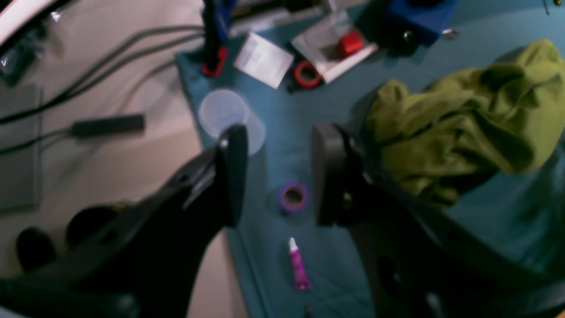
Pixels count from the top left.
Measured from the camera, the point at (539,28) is 44.7 cm away.
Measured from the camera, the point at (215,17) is 36.9 cm away.
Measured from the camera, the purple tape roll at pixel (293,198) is 41.7 cm away.
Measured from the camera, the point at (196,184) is 8.2 cm away.
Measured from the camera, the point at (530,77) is 36.4 cm away.
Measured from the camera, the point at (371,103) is 43.8 cm away.
